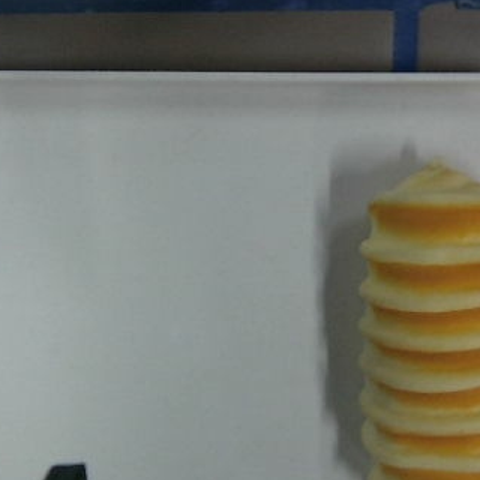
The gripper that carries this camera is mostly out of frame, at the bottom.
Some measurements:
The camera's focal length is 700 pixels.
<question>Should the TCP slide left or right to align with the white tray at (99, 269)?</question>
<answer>Hmm, left.</answer>
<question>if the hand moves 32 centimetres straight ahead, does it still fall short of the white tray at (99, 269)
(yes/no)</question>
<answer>no</answer>
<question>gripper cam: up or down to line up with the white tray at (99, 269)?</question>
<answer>Up, in the camera frame.</answer>
